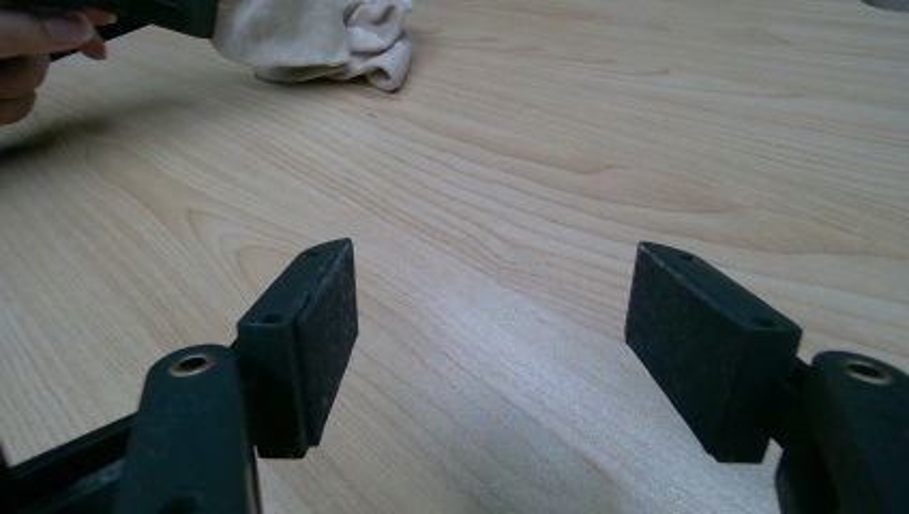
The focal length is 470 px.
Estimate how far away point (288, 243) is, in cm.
19.5
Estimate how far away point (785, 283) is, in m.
0.152
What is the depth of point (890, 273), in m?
0.150
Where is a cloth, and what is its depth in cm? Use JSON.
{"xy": [305, 39], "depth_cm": 28.6}
